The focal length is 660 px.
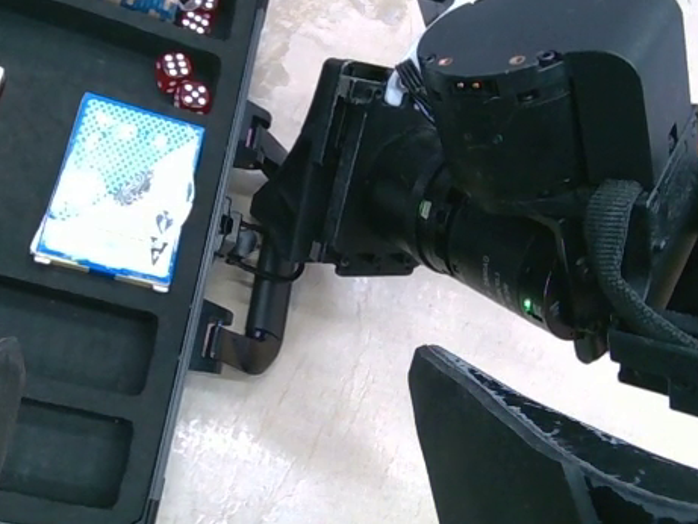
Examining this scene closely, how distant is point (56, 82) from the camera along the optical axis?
32.0cm

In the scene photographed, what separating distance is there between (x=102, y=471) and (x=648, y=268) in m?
0.243

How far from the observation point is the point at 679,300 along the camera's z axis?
21.2cm

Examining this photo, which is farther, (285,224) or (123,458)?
(285,224)

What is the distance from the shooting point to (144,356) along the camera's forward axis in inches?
12.50

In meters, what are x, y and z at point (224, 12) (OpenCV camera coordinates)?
(-0.077, -0.154, 0.393)

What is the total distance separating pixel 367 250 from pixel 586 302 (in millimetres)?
111

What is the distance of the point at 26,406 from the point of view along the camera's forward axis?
0.948 feet

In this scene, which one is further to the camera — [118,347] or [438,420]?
[118,347]

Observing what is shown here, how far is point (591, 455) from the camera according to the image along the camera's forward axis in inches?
3.50

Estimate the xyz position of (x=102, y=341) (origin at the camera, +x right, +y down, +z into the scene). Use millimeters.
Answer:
(-123, 40, 312)

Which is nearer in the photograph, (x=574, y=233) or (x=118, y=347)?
(x=574, y=233)

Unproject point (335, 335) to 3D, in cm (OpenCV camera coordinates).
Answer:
(-1.0, 4.5, 40.8)

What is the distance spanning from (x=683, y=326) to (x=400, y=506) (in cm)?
23.7

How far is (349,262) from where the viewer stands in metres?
0.321

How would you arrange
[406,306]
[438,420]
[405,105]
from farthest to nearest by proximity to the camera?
[406,306] → [405,105] → [438,420]

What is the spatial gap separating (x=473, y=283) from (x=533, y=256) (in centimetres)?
3.5

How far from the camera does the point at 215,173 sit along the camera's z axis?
0.347 meters

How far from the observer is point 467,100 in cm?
19.7

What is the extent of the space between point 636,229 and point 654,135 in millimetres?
28

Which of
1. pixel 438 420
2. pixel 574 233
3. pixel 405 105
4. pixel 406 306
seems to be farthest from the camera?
pixel 406 306

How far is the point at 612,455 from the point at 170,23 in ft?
1.116

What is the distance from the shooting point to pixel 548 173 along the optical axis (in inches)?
8.21
